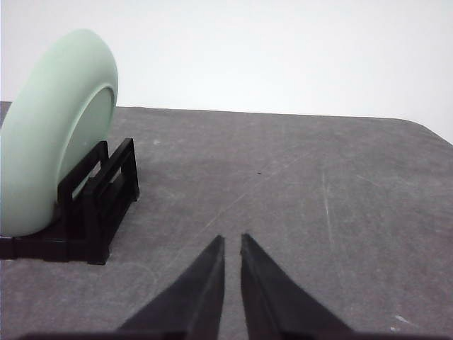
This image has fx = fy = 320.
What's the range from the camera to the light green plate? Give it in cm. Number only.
23.1
